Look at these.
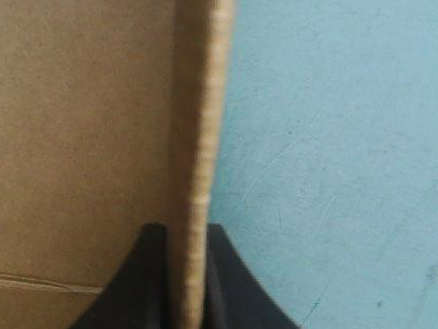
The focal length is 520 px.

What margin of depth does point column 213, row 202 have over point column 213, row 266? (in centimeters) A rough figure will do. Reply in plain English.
Taking point column 213, row 266 as the reference, point column 213, row 202 is farther away by 23 centimeters.
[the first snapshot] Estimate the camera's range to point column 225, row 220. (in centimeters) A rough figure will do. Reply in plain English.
Point column 225, row 220 is at a depth of 33 centimeters.
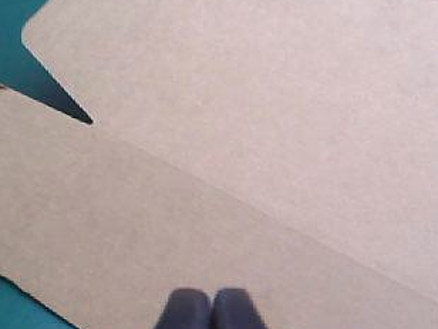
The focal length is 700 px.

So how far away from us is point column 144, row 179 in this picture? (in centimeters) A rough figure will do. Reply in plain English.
The camera is separated from point column 144, row 179 by 38 centimeters.
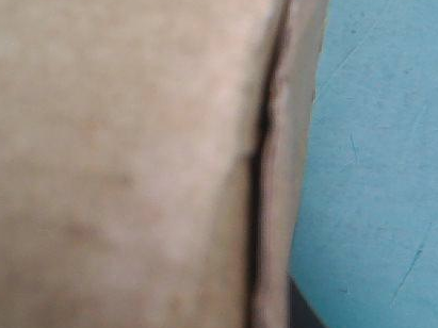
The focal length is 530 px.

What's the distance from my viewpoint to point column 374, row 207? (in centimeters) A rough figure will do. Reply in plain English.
Measured from the camera, point column 374, row 207 is 23 centimeters away.
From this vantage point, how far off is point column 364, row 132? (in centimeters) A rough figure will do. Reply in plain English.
The distance between the lens and point column 364, row 132 is 24 centimeters.
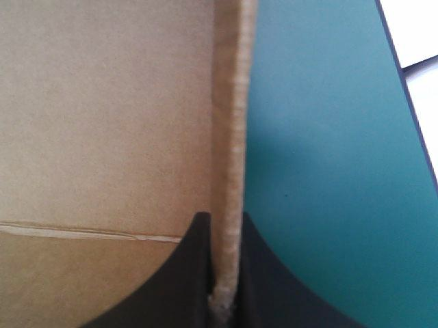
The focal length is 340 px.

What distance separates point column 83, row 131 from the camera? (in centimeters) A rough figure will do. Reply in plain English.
Along the camera's viewing axis, point column 83, row 131 is 18 centimeters out.
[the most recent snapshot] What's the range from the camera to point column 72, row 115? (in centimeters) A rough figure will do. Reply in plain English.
The camera sees point column 72, row 115 at a depth of 18 centimeters.
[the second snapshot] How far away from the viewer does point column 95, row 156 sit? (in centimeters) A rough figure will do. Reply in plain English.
From where the picture was taken, point column 95, row 156 is about 40 centimeters away.
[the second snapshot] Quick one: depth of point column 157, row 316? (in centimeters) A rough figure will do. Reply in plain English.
Along the camera's viewing axis, point column 157, row 316 is 34 centimeters out.
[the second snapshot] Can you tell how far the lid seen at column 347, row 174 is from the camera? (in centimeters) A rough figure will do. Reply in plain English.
Seen from the camera, the lid seen at column 347, row 174 lies at a depth of 36 centimeters.
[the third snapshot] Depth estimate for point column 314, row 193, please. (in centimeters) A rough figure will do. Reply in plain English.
The camera depth at point column 314, row 193 is 24 centimeters.
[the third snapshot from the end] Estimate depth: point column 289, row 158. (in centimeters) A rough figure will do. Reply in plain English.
Measured from the camera, point column 289, row 158 is 37 centimeters away.
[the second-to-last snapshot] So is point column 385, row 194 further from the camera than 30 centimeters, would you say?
No
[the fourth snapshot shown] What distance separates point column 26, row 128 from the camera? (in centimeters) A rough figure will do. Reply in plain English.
The distance between the lens and point column 26, row 128 is 18 centimeters.
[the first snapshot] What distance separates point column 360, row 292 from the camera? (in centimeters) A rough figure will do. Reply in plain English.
The z-distance from the camera to point column 360, row 292 is 33 centimeters.
